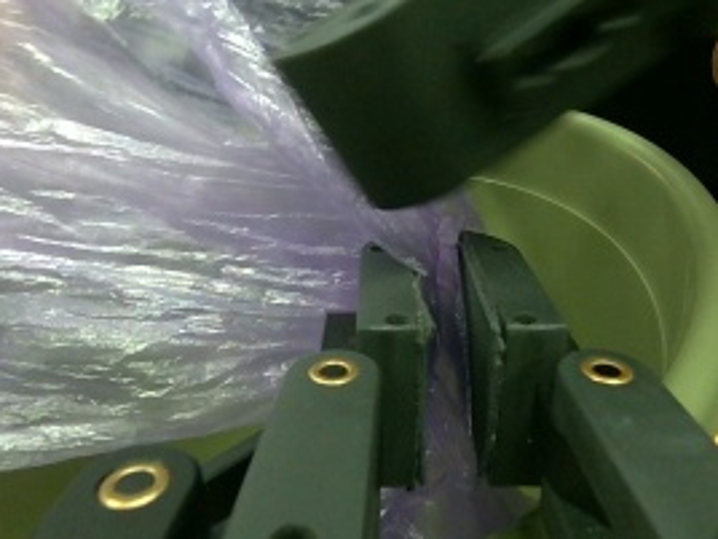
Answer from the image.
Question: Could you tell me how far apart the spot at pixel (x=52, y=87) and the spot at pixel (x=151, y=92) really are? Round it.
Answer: 2 cm

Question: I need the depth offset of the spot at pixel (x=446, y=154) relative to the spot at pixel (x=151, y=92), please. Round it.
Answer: -4 cm

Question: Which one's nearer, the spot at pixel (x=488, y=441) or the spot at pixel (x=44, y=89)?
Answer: the spot at pixel (x=488, y=441)

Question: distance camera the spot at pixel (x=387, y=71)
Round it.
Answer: 6 cm

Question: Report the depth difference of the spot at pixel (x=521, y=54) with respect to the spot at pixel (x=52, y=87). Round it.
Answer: -5 cm

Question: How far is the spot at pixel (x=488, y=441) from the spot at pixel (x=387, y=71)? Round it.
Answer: 5 cm

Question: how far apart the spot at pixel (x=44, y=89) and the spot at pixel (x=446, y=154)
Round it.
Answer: 8 cm

